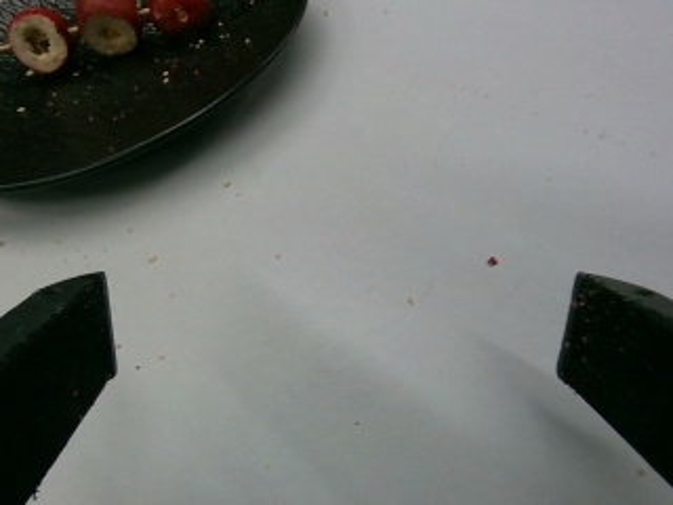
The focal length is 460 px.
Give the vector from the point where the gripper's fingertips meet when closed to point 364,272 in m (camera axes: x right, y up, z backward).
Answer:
(0.010, 0.000, -0.027)

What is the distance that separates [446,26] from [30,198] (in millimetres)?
198

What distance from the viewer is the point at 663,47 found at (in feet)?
0.59

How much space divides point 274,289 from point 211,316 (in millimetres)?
21

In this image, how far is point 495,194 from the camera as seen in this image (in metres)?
0.15

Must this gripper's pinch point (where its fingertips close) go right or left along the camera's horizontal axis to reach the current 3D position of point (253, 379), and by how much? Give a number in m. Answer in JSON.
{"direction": "left", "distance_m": 0.021}

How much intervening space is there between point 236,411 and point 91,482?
41 millimetres

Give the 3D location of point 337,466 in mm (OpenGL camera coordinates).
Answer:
(0, -50, -108)

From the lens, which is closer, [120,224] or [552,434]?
[552,434]

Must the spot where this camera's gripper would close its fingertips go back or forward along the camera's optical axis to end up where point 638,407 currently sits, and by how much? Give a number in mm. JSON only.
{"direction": "back", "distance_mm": 36}

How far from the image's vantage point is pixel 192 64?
0.670 ft

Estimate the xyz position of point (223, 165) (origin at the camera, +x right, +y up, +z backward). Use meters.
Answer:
(-0.045, 0.034, -0.177)

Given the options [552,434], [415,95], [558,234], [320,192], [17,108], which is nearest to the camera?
[552,434]

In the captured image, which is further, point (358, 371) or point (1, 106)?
point (1, 106)

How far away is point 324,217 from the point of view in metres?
0.15

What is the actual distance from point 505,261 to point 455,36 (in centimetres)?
12.0

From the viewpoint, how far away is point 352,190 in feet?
0.53

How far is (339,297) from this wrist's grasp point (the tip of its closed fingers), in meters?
0.02

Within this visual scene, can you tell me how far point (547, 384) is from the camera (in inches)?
4.49

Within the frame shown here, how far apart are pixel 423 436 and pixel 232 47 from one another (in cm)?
17.8

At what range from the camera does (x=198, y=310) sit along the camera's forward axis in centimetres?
13.9

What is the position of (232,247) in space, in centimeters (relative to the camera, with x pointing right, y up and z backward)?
(-3.5, 0.2, -15.2)

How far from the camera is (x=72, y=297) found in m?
0.07

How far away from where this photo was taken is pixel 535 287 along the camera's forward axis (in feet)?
0.42

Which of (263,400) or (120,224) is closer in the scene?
(263,400)

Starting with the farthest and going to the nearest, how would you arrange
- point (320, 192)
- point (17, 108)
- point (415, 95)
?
1. point (17, 108)
2. point (415, 95)
3. point (320, 192)

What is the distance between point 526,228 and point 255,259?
83 mm
